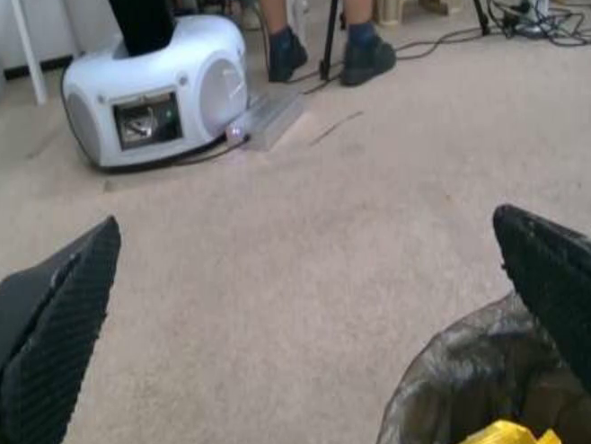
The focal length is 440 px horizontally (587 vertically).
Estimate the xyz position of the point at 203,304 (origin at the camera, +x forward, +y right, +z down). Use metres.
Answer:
(0.730, -0.155, 0.103)

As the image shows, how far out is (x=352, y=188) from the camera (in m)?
0.94

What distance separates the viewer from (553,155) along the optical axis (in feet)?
3.04

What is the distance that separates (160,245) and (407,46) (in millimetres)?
1142

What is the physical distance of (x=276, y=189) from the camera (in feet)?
3.23

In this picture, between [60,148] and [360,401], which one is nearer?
[360,401]

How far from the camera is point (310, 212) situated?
2.943ft

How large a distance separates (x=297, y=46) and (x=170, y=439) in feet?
4.17

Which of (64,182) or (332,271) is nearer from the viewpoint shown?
(332,271)

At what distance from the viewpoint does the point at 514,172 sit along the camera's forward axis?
0.90 m

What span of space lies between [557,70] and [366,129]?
22.69 inches

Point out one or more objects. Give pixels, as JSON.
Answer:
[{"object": "dark liner", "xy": [458, 365]}]

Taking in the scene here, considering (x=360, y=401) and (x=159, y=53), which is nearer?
(x=360, y=401)

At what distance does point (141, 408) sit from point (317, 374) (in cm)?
24.3

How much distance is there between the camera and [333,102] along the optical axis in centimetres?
130.5

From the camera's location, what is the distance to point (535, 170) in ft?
2.93

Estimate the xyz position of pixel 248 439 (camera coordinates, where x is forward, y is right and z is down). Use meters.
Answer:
(0.542, -0.059, 0.201)

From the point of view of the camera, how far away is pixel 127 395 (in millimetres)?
609
